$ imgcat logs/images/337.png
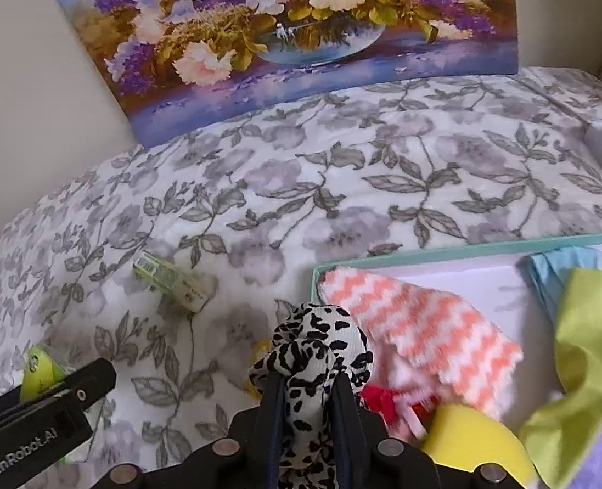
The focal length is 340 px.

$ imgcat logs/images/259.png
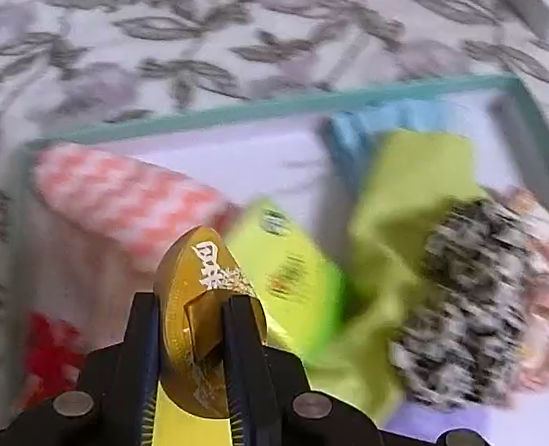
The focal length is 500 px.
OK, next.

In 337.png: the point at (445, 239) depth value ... 26.9 centimeters.
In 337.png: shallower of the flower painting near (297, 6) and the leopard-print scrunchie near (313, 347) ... The leopard-print scrunchie.
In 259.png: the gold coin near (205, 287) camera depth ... 12.3 centimeters.
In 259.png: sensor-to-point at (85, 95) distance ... 30.2 centimeters.
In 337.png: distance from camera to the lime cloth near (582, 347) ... 15.3 centimeters.
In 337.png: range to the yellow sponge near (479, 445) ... 13.6 centimeters.
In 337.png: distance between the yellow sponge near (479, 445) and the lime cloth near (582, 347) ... 9.9 centimeters.
